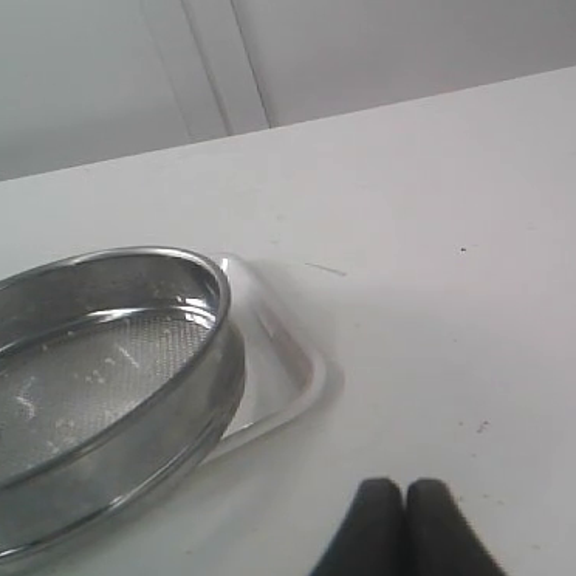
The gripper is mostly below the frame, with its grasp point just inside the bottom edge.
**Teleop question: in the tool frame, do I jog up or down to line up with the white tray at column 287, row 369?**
down

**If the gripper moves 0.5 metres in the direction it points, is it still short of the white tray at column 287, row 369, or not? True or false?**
false

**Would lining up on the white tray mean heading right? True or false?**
false

